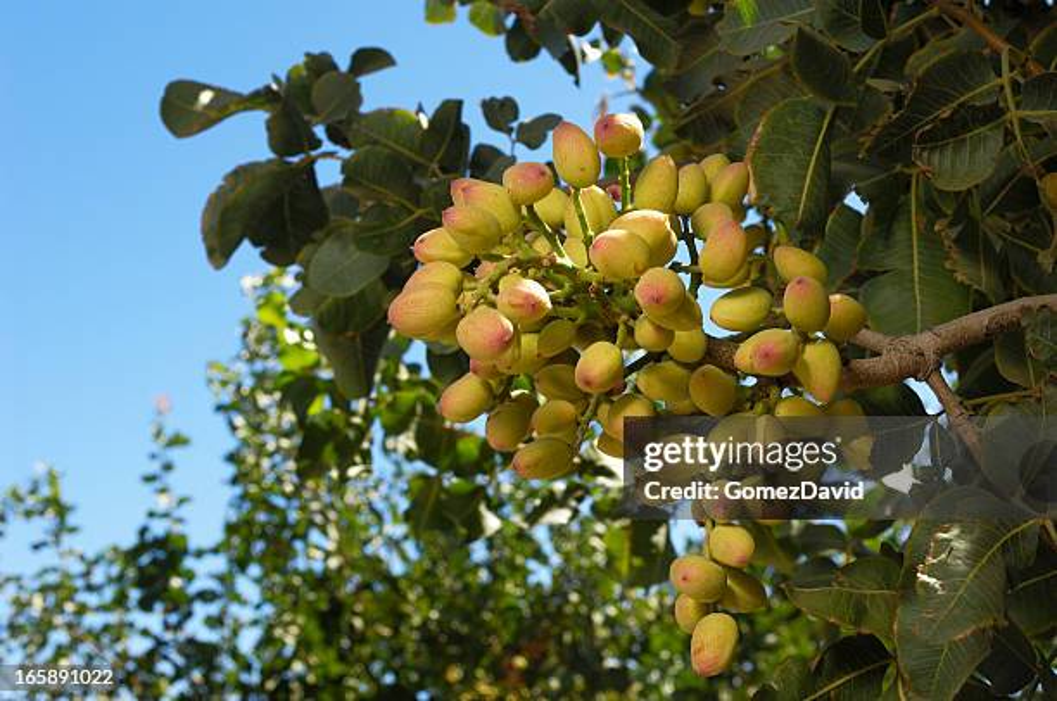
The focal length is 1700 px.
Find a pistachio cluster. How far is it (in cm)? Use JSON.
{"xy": [627, 322], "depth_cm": 54.6}
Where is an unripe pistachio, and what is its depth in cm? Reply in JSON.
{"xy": [424, 311], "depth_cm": 53.7}
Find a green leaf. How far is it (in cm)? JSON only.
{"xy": [914, 278], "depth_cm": 67.9}
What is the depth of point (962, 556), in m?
0.55
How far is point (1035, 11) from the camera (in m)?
0.82
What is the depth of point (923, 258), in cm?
68.4
